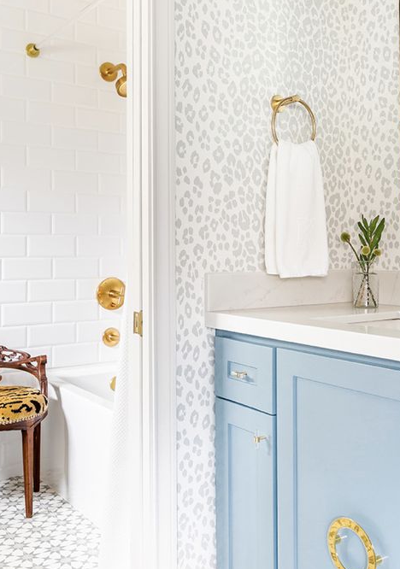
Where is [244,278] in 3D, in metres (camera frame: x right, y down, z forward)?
(0.13, -0.02, 1.83)

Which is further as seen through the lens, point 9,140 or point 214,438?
point 9,140

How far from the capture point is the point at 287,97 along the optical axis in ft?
6.17

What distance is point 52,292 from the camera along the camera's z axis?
10.8ft

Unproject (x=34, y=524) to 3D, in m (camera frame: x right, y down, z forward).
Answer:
(-0.70, 1.01, 2.66)

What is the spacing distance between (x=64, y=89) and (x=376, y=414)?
2.64 meters

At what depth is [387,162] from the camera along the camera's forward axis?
1.96 metres

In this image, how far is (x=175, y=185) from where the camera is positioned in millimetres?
1674

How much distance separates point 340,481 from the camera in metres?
1.36

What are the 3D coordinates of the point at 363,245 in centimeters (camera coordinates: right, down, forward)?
(52, -12, 191)

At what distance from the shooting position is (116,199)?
3.46 m

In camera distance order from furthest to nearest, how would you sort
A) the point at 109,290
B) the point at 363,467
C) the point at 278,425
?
the point at 109,290, the point at 278,425, the point at 363,467

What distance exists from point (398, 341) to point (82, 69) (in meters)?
2.69

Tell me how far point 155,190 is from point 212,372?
0.55 metres

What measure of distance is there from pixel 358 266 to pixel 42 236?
1.81m

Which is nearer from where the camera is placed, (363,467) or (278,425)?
(363,467)

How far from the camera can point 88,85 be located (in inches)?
131

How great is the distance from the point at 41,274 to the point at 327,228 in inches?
69.1

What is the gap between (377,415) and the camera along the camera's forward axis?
4.12 feet

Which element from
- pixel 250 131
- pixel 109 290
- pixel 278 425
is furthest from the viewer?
pixel 109 290

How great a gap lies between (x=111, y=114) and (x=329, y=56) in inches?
67.0

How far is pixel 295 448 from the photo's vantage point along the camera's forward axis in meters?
1.49

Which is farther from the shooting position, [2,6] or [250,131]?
[2,6]
